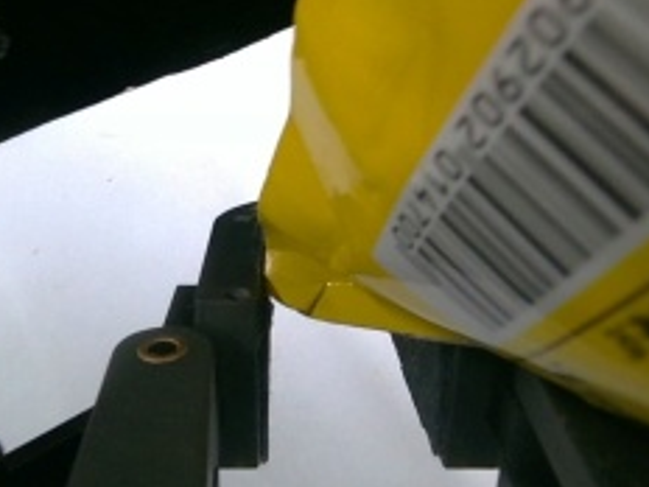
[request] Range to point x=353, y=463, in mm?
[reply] 218
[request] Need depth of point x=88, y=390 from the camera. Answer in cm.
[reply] 23.9
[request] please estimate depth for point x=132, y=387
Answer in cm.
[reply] 6.5
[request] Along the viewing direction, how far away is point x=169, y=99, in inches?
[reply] 14.0
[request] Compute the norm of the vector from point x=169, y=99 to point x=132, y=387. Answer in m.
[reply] 0.316
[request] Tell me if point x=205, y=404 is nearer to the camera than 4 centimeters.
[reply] No.
